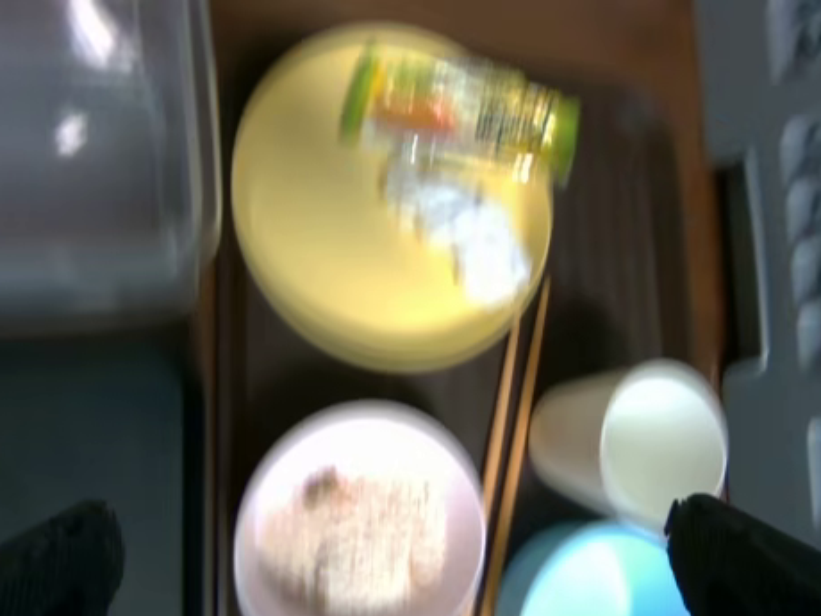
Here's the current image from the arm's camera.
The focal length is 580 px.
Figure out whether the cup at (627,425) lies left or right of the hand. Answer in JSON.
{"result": "right"}

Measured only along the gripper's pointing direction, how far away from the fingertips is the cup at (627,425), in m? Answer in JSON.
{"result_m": 0.172}

